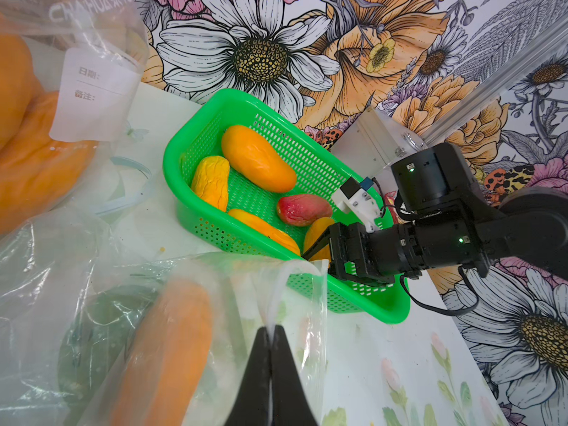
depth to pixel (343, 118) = 616 mm.
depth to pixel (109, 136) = 224 mm.
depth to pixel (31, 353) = 186 mm.
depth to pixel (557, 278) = 532 mm.
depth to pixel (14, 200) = 191 mm.
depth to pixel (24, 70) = 175 mm.
